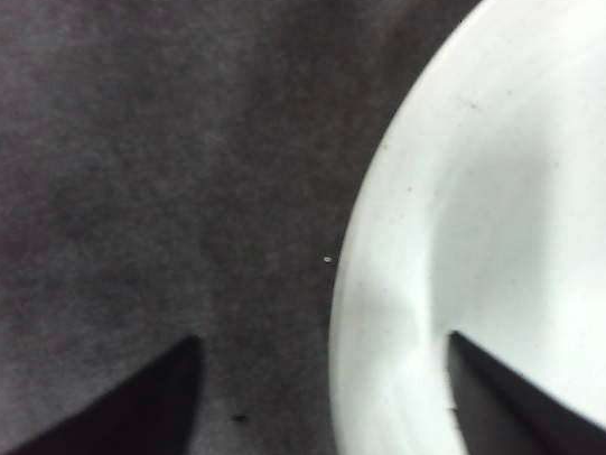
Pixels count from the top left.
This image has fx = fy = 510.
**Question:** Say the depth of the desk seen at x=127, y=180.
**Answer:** Looks like 0.127 m.

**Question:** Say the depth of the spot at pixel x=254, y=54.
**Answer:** Looks like 0.126 m.

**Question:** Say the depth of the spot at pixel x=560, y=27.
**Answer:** Looks like 0.120 m.

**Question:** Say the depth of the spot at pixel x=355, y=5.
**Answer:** Looks like 0.126 m.

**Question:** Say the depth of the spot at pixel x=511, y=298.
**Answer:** Looks like 0.136 m.

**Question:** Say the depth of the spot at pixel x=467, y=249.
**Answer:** Looks like 0.132 m.

